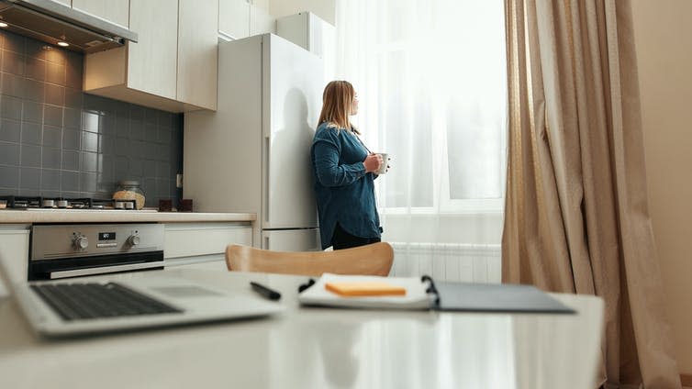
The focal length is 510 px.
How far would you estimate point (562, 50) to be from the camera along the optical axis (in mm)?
2396

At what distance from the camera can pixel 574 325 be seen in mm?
518

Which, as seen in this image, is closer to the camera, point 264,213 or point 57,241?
point 57,241

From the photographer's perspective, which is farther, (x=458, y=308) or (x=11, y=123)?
(x=11, y=123)

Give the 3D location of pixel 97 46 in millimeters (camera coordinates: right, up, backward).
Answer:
(-1178, 704, -2404)

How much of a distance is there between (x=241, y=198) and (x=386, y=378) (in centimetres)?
249

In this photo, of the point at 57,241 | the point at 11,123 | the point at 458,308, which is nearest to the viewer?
the point at 458,308

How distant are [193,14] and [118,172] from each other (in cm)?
94

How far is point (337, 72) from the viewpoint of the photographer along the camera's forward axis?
3.37 metres

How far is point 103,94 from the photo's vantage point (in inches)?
102

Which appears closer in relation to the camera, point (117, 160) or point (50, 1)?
point (50, 1)

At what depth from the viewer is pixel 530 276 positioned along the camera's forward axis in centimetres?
249

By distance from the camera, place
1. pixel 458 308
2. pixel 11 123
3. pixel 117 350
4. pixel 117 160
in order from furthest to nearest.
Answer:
pixel 117 160 > pixel 11 123 > pixel 458 308 > pixel 117 350

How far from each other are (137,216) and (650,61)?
2.48 metres

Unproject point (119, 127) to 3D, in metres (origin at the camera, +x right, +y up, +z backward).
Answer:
(-1.21, 0.36, -2.70)

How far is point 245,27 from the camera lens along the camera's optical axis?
3111 mm

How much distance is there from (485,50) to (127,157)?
208 centimetres

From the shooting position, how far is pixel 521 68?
252 cm

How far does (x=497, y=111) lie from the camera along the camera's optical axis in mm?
2852

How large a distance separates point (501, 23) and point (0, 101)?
2542 millimetres

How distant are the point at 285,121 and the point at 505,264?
1394 mm

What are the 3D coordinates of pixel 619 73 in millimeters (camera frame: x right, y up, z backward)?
(1232, 544, -2285)

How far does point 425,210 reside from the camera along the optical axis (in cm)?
302
